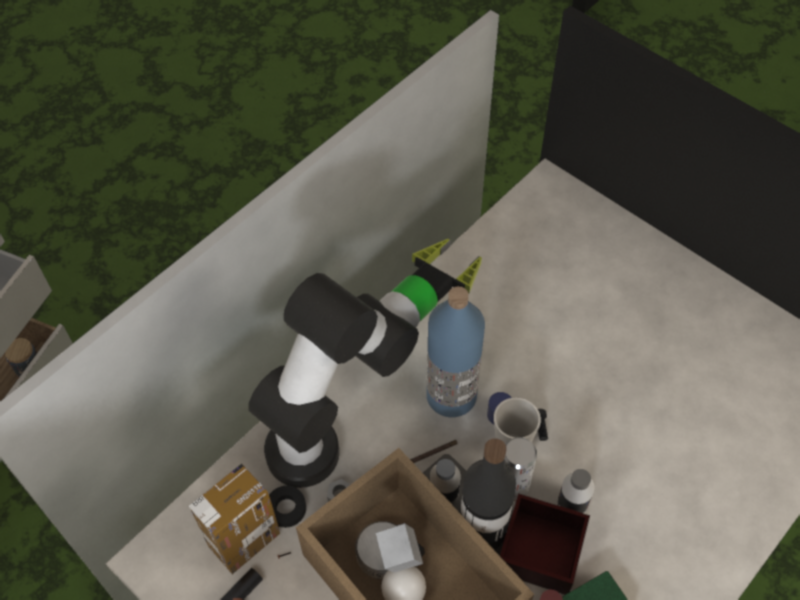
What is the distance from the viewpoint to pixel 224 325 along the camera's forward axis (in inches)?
70.31

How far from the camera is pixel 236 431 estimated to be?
6.782 feet

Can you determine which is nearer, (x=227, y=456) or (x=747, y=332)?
(x=227, y=456)

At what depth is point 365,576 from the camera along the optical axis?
1583 millimetres

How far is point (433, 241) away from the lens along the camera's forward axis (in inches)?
89.88

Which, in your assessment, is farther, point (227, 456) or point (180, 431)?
point (180, 431)

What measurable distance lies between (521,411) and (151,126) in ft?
6.661

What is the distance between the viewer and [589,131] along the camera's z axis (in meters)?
1.908

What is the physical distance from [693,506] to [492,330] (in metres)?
0.457

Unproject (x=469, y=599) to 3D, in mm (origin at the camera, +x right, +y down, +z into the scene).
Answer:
(107, 460, 1562)

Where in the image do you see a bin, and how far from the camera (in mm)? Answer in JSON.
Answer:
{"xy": [544, 543], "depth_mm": 1609}

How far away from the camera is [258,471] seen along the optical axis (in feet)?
5.531

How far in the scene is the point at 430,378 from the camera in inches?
65.74

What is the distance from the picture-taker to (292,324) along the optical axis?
4.838 feet

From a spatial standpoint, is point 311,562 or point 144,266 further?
point 144,266

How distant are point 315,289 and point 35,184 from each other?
6.507ft

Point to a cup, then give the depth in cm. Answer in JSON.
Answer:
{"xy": [516, 419], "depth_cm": 167.8}

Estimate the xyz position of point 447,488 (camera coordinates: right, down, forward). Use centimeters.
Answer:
(7.4, 29.4, 158.7)

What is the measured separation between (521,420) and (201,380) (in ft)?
1.916
